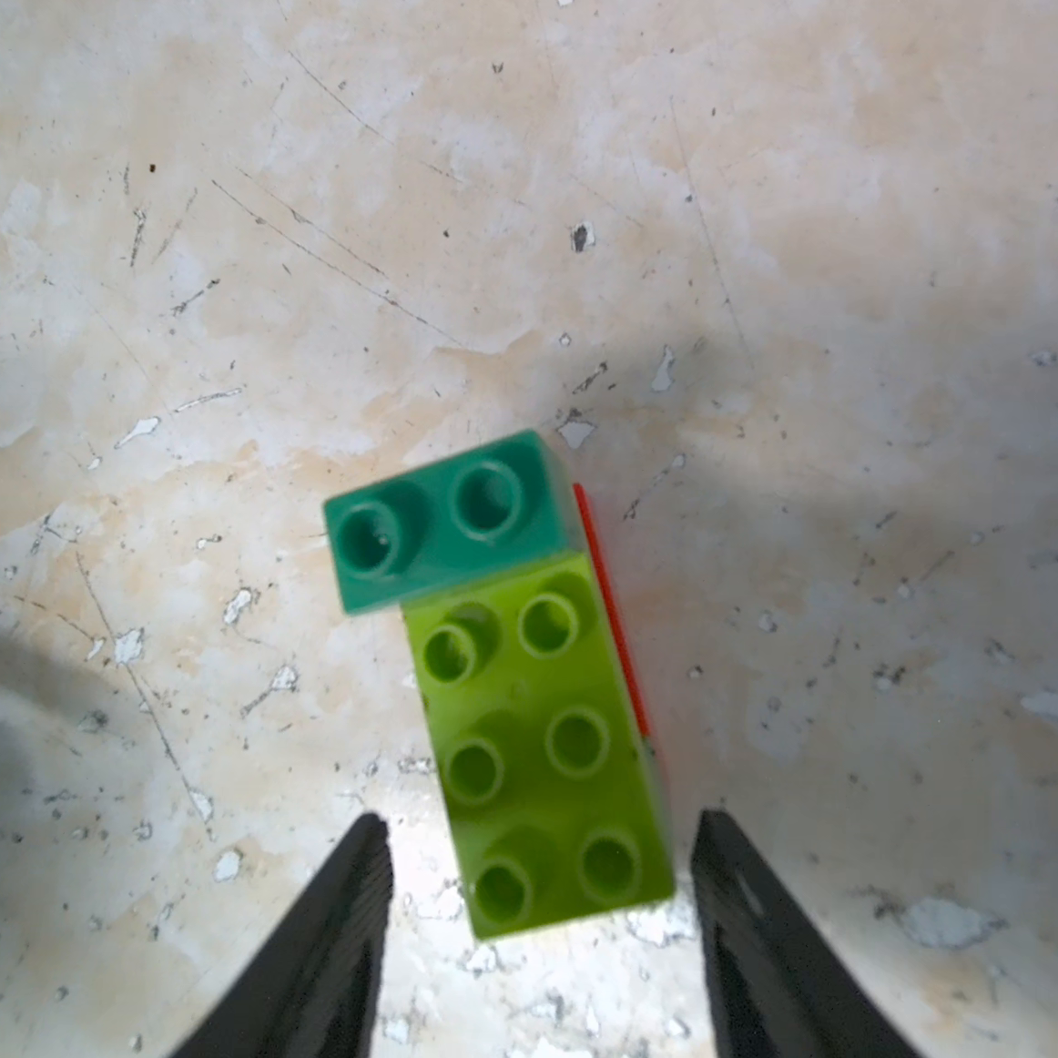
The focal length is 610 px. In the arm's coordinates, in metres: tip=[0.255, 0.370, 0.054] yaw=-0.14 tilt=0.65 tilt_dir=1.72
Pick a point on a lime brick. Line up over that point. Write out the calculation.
Lime brick: at (544, 751)
Spot straight below the gripper: (527, 846)
Offset right in the image: about 0.005 m
Offset up in the image: about 0.015 m
Image right, in the arm's axes = (cos(yaw), sin(yaw)) = (cos(-0.14), sin(-0.14)) = (0.990, -0.140)
Image up, in the arm's axes = (-sin(yaw), cos(yaw)) = (0.140, 0.990)
Move = offset right * image right + offset up * image up = 0.005 * (0.990, -0.140) + 0.015 * (0.140, 0.990) = (0.007, 0.014) m
New position = tip + move = (0.255, 0.370) + (0.007, 0.014) = (0.262, 0.384) m
Distance to move = sqrt(0.007^2 + 0.014^2) = 0.016 m
Already lined up (within 0.02 m)? 0.016 < 0.02, so yes
